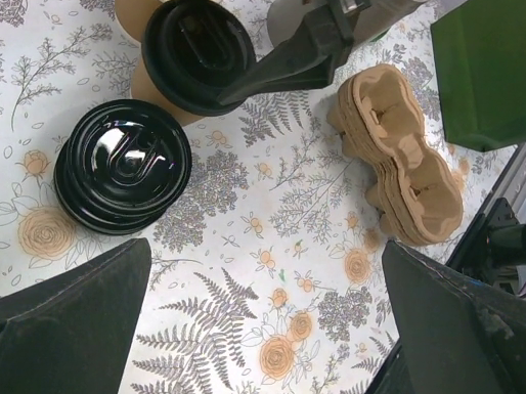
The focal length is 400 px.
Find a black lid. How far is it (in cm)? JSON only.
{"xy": [198, 48], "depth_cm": 28.2}
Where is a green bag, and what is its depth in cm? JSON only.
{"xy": [520, 51], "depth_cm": 53.8}
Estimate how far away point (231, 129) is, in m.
0.417
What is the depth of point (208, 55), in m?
0.286
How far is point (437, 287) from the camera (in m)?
0.103
